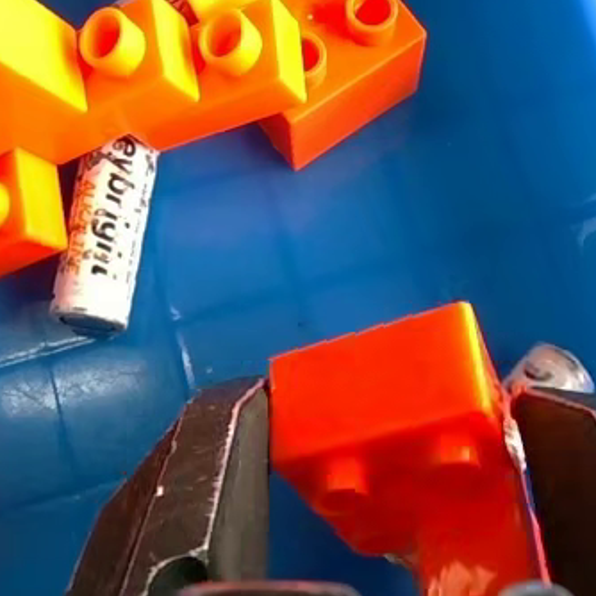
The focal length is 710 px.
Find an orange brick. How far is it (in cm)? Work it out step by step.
Location: (400, 432)
Edge pixels: (323, 517), (519, 459)
Size in the image = √((519 - 323)² + (517 - 459)²) = 204 px
Real size ≈ 2.9 cm
Depth = focal length × real size / size in the image = 710 × 2.9 / 204 = 10.1 cm
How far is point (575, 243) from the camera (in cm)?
13.8
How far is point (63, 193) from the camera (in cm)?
12.9
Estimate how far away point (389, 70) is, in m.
0.129
